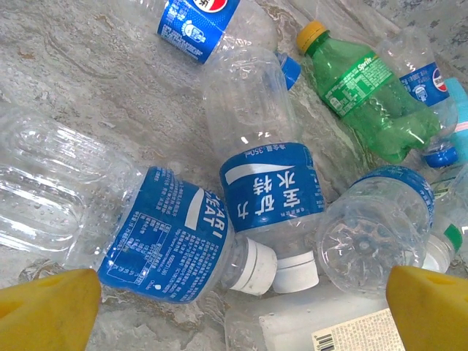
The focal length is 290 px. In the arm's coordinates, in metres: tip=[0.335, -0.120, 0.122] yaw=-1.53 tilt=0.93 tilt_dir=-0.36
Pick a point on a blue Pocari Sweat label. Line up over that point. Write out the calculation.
Blue Pocari Sweat label: pixel (163, 255)
Where the gripper would land: (194, 285)
Gap right in the image ≈ -0.016 m
Gap up in the image ≈ 0.013 m
Image right, in the arm's axes = (cos(yaw), sin(yaw)) = (cos(-1.53), sin(-1.53)) = (0.041, -0.999)
Image up, in the arm's axes = (-sin(yaw), cos(yaw)) = (0.999, 0.041)
Move = gap right * image right + gap up * image up = -0.016 * (0.041, -0.999) + 0.013 * (0.999, 0.041) = (0.012, 0.017) m
New position = tip + move = (0.335, -0.120) + (0.012, 0.017) = (0.347, -0.103) m
Length of the move = sqrt(0.012^2 + 0.017^2) = 0.021 m
Already lined up (within 0.02 m)? 0.021 >= 0.02, so no
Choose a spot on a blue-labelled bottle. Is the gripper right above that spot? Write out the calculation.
Blue-labelled bottle: pixel (267, 173)
Where the gripper would land: (194, 285)
Gap right in the image ≈ 0.040 m
Gap up in the image ≈ 0.061 m
Image right, in the arm's axes = (cos(yaw), sin(yaw)) = (cos(-1.53), sin(-1.53)) = (0.041, -0.999)
Image up, in the arm's axes = (-sin(yaw), cos(yaw)) = (0.999, 0.041)
Move = gap right * image right + gap up * image up = 0.040 * (0.041, -0.999) + 0.061 * (0.999, 0.041) = (0.063, -0.037) m
New position = tip + move = (0.335, -0.120) + (0.063, -0.037) = (0.398, -0.157) m
Length of the move = sqrt(0.063^2 + (-0.037)^2) = 0.073 m
Lined up (within 0.02 m)? 0.073 >= 0.02, so no
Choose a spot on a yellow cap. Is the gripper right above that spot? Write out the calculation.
Yellow cap: pixel (312, 31)
Where the gripper would land: (194, 285)
Gap right in the image ≈ 0.111 m
Gap up in the image ≈ 0.233 m
Image right, in the arm's axes = (cos(yaw), sin(yaw)) = (cos(-1.53), sin(-1.53)) = (0.041, -0.999)
Image up, in the arm's axes = (-sin(yaw), cos(yaw)) = (0.999, 0.041)
Move = gap right * image right + gap up * image up = 0.111 * (0.041, -0.999) + 0.233 * (0.999, 0.041) = (0.237, -0.101) m
New position = tip + move = (0.335, -0.120) + (0.237, -0.101) = (0.572, -0.221) m
Length of the move = sqrt(0.237^2 + (-0.101)^2) = 0.258 m
Lined up (within 0.02 m)? 0.258 >= 0.02, so no
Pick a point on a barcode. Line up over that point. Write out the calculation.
Barcode: pixel (324, 339)
Where the gripper would land: (194, 285)
Gap right in the image ≈ 0.074 m
Gap up in the image ≈ -0.027 m
Image right, in the arm's axes = (cos(yaw), sin(yaw)) = (cos(-1.53), sin(-1.53)) = (0.041, -0.999)
Image up, in the arm's axes = (-sin(yaw), cos(yaw)) = (0.999, 0.041)
Move = gap right * image right + gap up * image up = 0.074 * (0.041, -0.999) + (-0.027) * (0.999, 0.041) = (-0.024, -0.075) m
New position = tip + move = (0.335, -0.120) + (-0.024, -0.075) = (0.311, -0.195) m
Length of the move = sqrt((-0.024)^2 + (-0.075)^2) = 0.079 m
Already lined up (within 0.02 m)? 0.079 >= 0.02, so no
